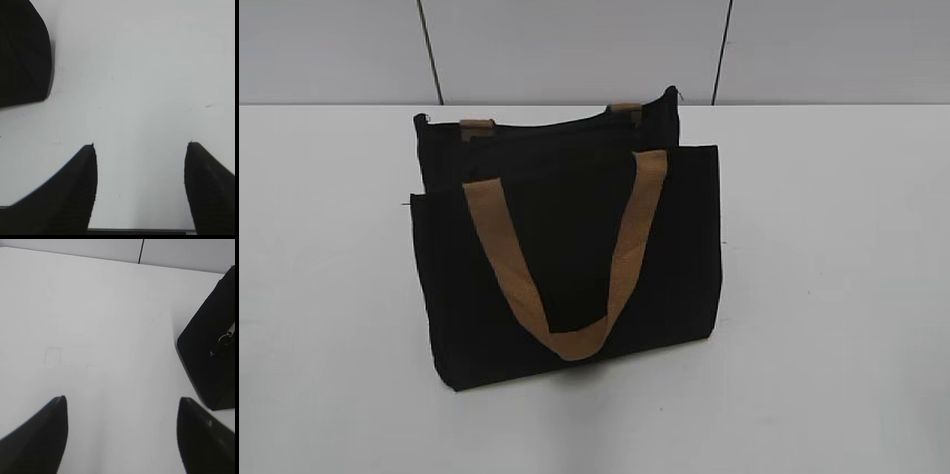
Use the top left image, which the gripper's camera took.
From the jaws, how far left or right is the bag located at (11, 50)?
left by 16.9 centimeters
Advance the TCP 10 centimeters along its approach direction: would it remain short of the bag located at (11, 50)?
yes
